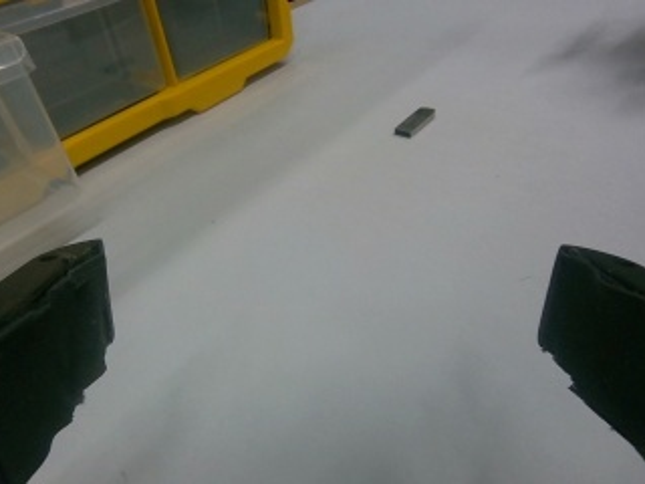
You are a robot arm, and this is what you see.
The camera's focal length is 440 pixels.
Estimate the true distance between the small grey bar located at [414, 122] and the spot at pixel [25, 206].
23.9 centimeters
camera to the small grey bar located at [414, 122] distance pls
30.0 centimeters
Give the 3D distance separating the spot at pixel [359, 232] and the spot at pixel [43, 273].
16.7 centimeters
